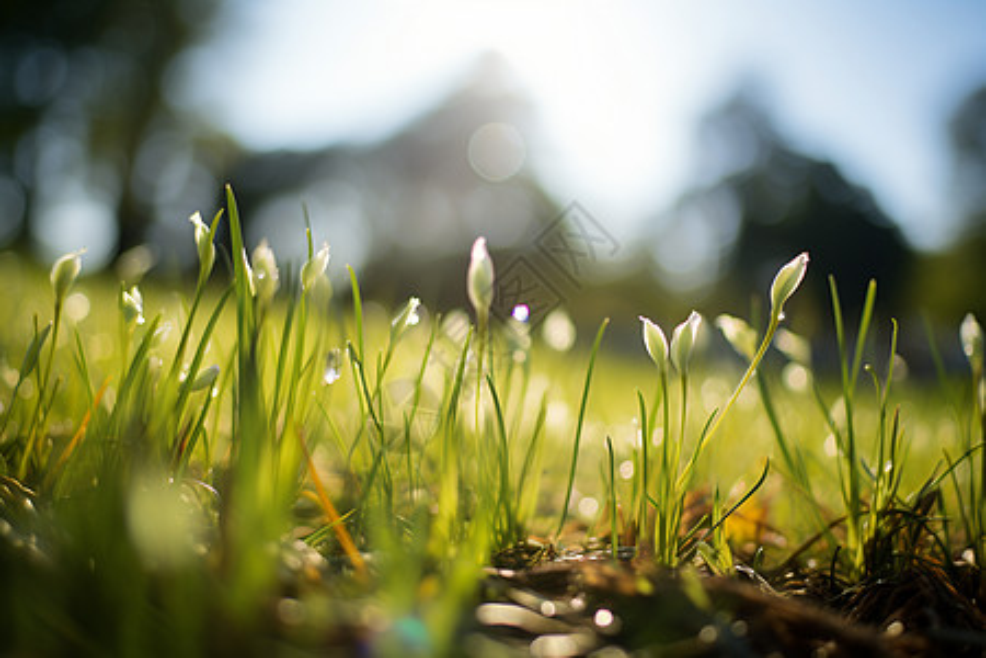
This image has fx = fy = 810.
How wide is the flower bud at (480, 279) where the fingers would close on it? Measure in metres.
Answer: Somewhere near 0.007 m.
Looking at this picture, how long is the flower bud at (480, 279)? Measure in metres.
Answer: Estimated 0.024 m.
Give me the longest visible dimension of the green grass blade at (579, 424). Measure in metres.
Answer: Best guess, 0.063 m.
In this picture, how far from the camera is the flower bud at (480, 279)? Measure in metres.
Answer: 0.230 m from the camera.
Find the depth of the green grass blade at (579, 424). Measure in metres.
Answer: I'd say 0.233 m.
